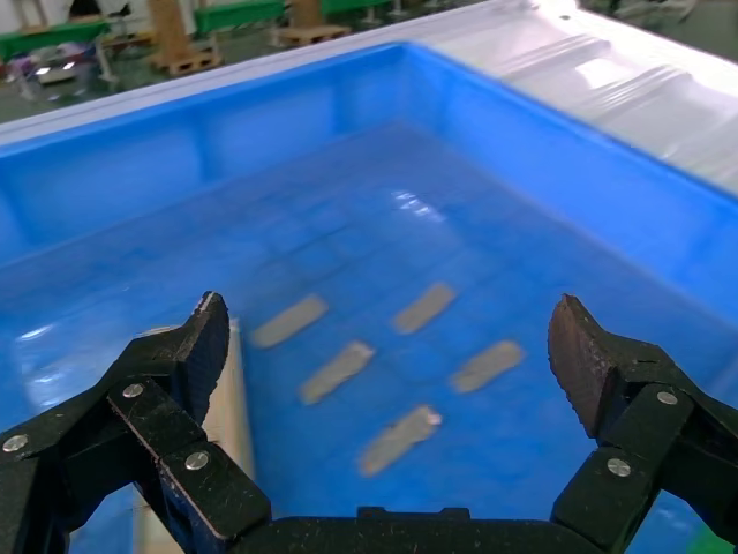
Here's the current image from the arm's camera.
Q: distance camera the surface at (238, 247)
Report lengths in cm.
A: About 35.7 centimeters.
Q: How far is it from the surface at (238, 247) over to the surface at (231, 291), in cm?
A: About 4.3 centimeters.
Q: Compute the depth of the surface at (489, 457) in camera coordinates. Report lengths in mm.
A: About 246 millimeters.
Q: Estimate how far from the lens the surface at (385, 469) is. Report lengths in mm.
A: About 242 millimeters.
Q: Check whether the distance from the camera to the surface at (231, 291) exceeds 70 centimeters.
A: No.
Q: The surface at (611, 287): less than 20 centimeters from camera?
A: No.
